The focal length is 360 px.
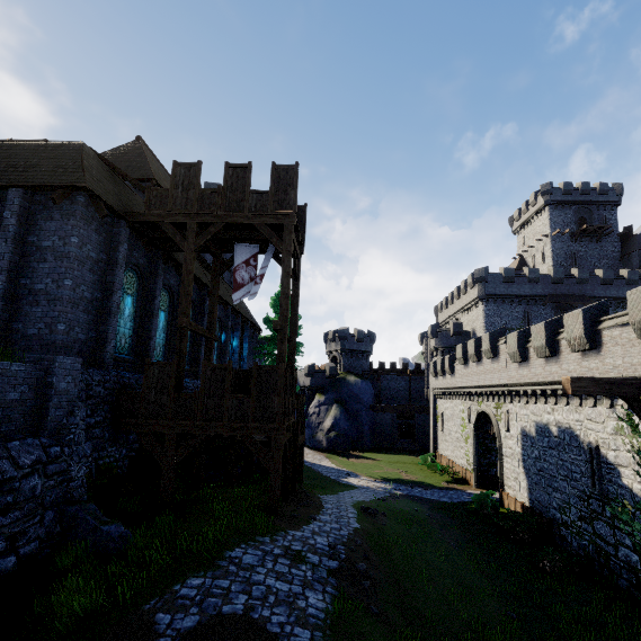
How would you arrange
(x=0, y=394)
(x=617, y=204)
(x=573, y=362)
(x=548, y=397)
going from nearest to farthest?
(x=0, y=394) → (x=573, y=362) → (x=548, y=397) → (x=617, y=204)

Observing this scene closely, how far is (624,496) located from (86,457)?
65.6ft

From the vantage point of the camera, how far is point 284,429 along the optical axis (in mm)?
12661

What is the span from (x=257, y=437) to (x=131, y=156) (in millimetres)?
20568

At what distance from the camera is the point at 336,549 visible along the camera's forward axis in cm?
1020

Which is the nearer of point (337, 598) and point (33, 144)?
point (337, 598)

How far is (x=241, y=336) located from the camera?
109ft

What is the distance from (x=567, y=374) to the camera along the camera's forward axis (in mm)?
17489

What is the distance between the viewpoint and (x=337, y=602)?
798 cm

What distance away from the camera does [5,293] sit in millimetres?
11906

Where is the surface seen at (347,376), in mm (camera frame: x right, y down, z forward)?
(4113, 8563, 53915)

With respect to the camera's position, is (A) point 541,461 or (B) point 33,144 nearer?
(B) point 33,144

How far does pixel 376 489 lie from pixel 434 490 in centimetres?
468

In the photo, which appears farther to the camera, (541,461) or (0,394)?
(541,461)

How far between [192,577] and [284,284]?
30.6 feet

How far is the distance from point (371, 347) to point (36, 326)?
162 ft

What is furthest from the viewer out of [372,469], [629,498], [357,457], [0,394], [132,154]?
[357,457]

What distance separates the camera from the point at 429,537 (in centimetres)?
1687

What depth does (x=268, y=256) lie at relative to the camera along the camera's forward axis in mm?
16538

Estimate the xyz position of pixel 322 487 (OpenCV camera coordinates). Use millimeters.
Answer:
(190, 12859, 27200)

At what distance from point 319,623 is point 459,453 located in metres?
31.0

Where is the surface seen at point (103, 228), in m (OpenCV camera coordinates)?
(-8.20, -3.46, 13.96)

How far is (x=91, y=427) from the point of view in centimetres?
1193
